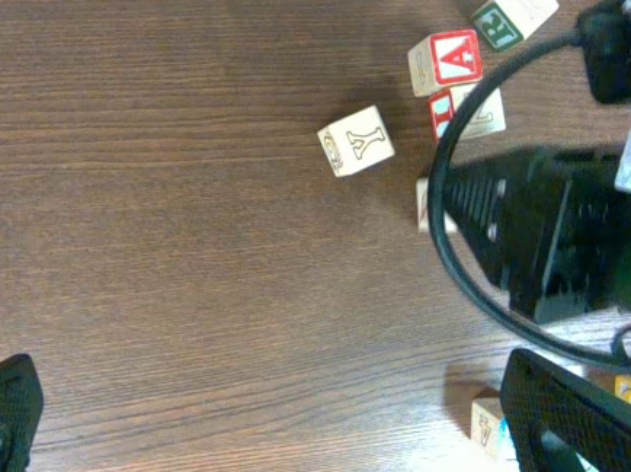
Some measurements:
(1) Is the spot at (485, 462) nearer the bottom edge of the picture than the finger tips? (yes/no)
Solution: Yes.
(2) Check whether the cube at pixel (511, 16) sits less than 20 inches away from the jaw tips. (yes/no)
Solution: Yes.
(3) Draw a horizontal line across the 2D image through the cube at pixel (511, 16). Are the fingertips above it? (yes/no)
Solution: No.
